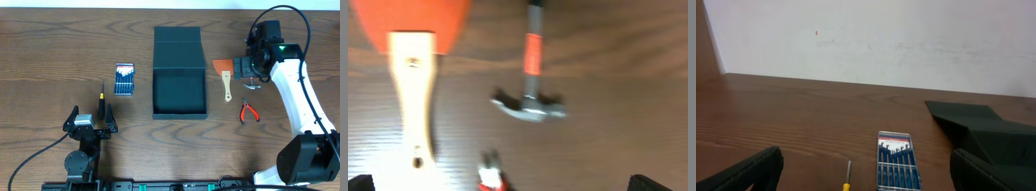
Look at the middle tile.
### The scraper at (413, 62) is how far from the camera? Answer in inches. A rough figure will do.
8 in

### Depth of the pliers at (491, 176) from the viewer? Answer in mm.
247 mm

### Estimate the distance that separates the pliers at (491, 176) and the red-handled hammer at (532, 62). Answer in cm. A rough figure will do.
11 cm

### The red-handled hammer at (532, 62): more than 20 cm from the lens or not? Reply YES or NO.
YES

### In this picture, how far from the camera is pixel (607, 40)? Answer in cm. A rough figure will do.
26 cm

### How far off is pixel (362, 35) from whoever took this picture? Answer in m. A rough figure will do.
0.22 m

